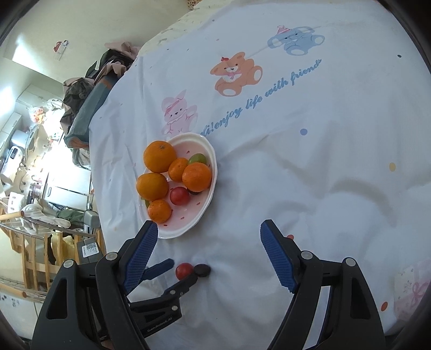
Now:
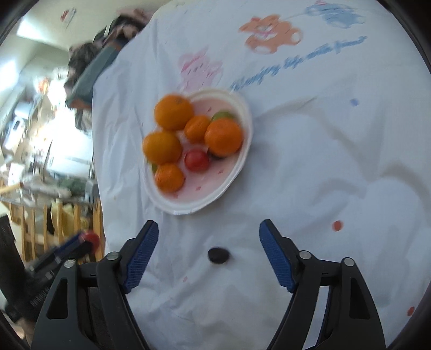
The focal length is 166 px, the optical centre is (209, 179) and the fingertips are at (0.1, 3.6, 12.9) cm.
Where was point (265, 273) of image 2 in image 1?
[239, 282]
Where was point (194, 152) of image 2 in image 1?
[177, 189]
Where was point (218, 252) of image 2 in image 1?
[202, 267]
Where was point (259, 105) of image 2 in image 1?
[225, 146]
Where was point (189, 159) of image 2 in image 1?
[173, 195]
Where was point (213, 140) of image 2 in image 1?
[188, 181]
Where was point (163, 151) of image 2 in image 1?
[152, 190]
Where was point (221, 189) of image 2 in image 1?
[197, 217]
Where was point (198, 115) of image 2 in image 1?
[179, 158]
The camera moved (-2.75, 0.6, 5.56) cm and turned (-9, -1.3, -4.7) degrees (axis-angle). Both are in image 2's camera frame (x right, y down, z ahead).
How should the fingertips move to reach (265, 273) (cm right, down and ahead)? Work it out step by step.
In image 1: (239, 282)
Lens distortion: too large to triangulate
Depth by eye: about 14.4 cm
Right of the camera: about 5.8 cm
Down from the camera: about 9.7 cm
From the fingertips = (right, down, depth) - fingertips = (5.8, 9.7, 14.4) - (0.1, 3.6, 12.9) = (5.7, 6.1, 1.5) cm
Between the fingers? no
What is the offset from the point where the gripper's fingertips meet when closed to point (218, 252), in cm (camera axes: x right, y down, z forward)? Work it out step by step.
In image 1: (202, 267)
Lens distortion: too large to triangulate
Depth by eye: about 17.9 cm
Right of the camera: about 1.1 cm
Down from the camera: about 8.5 cm
From the fingertips = (right, down, depth) - fingertips = (1.1, 8.5, 17.9) - (0.1, 3.6, 12.9) = (1.0, 4.9, 5.0) cm
Between the fingers? no
